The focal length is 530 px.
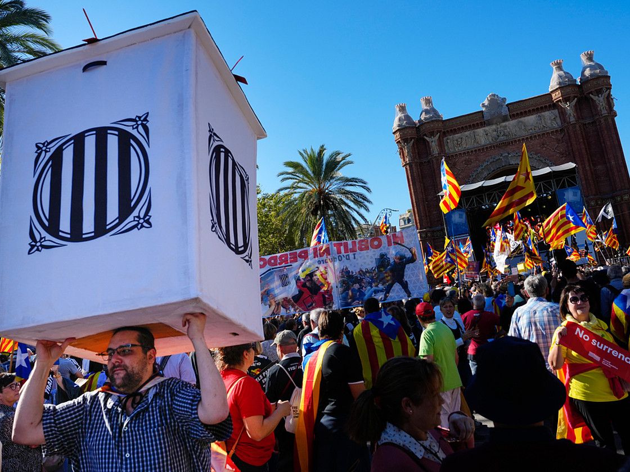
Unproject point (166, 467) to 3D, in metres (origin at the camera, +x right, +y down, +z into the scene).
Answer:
(-0.67, 1.04, 2.35)

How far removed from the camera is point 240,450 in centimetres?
398

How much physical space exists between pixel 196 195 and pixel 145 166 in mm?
316

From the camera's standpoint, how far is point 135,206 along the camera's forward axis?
2.34 metres

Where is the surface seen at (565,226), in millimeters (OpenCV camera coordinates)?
(8159, -321, 17781)

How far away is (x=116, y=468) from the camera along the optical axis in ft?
7.73

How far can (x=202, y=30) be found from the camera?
2.58 meters

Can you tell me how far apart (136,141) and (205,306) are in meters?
0.85

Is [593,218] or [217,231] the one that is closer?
[217,231]

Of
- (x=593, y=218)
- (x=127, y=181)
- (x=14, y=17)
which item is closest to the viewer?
(x=127, y=181)

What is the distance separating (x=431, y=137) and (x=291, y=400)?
3842 centimetres

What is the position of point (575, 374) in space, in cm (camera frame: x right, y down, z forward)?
(240, 128, 503)

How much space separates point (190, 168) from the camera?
231 centimetres

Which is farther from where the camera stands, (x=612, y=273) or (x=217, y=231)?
(x=612, y=273)

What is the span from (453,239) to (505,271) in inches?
618

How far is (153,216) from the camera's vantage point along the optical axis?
2.28m

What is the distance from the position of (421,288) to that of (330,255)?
2376mm

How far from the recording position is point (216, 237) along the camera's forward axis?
249 centimetres

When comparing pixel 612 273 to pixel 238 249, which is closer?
pixel 238 249

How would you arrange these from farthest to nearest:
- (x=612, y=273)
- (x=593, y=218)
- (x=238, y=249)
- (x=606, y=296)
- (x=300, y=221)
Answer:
(x=593, y=218) > (x=300, y=221) > (x=612, y=273) > (x=606, y=296) > (x=238, y=249)

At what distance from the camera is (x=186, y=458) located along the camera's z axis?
8.11 ft

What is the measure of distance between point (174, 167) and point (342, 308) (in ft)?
36.6

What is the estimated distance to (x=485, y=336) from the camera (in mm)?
7583
